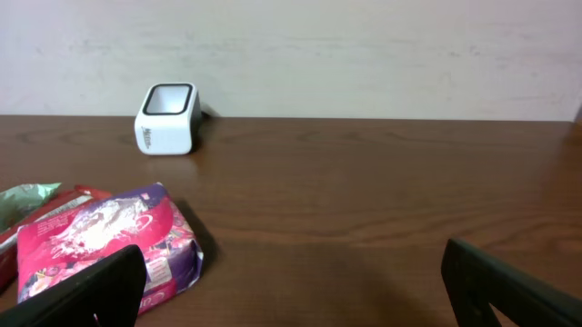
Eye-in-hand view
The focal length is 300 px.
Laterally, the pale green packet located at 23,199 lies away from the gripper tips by 30.1 cm to the left.
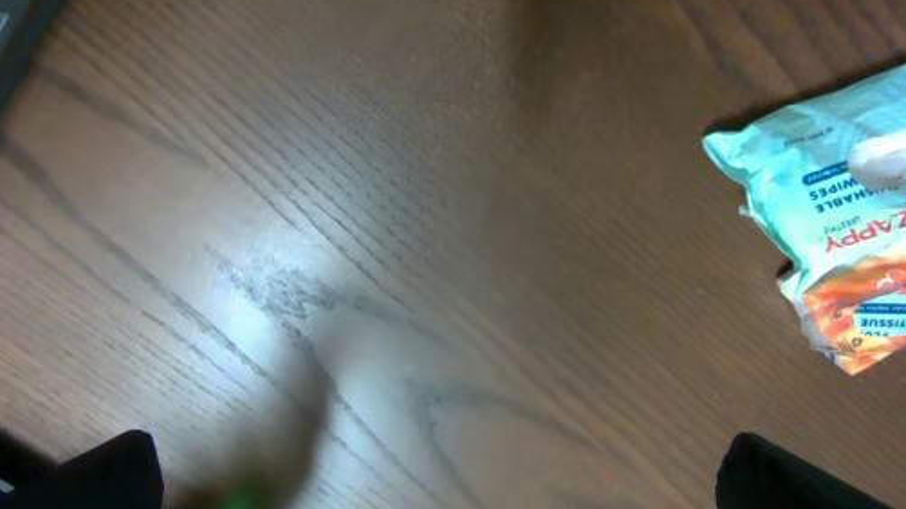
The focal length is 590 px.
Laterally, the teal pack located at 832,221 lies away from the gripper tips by 16.4 cm to the right.
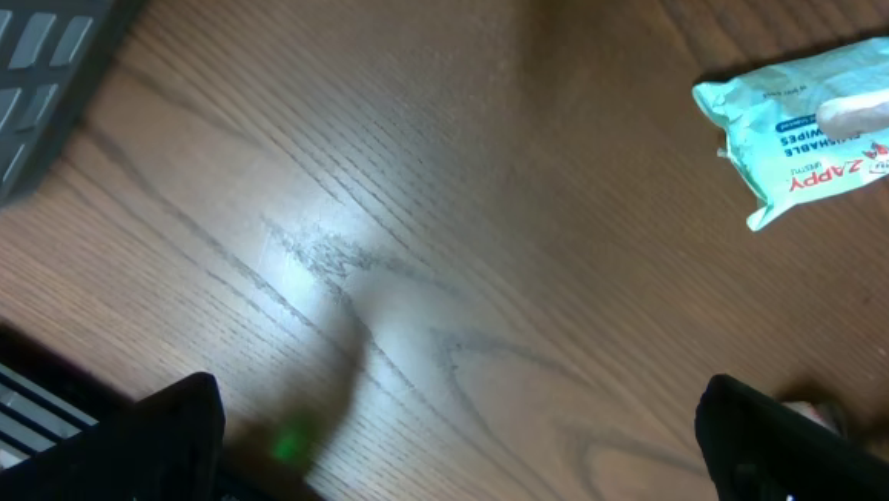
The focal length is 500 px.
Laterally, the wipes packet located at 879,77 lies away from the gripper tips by 20.5 cm to the right.
